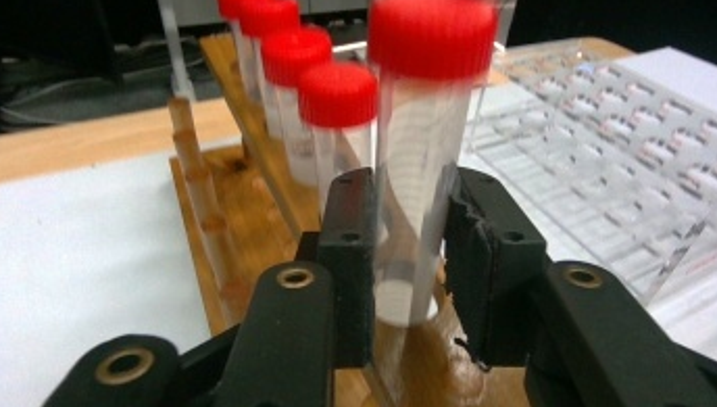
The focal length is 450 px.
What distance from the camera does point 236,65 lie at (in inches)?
8.82

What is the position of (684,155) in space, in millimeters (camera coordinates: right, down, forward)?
(155, -23, 209)

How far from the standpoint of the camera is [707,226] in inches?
8.00

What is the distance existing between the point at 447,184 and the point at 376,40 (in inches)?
1.14

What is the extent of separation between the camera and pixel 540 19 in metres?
1.39

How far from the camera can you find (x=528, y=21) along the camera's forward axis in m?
1.41

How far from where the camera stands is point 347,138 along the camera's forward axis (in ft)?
0.34

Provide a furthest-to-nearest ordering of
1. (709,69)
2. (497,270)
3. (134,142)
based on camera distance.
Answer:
1. (709,69)
2. (134,142)
3. (497,270)

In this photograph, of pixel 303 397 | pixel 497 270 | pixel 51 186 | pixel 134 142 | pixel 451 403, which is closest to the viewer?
pixel 303 397

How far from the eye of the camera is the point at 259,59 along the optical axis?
166 mm

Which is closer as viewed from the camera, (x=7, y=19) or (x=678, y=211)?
(x=678, y=211)

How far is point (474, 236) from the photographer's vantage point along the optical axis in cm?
7.9

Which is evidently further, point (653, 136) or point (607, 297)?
point (653, 136)

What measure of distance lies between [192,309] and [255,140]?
0.09 m

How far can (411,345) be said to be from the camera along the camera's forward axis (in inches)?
3.77

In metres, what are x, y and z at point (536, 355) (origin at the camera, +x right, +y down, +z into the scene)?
(0.028, 0.024, 0.071)

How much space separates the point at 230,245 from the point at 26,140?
0.945 feet

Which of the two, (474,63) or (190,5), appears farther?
(190,5)

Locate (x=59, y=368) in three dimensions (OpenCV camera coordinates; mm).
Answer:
(-124, 68, 191)

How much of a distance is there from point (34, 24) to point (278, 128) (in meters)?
1.72

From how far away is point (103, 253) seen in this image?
23.9 centimetres

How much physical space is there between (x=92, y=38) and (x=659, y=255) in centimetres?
157.9

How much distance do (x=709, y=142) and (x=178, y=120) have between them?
0.26 metres
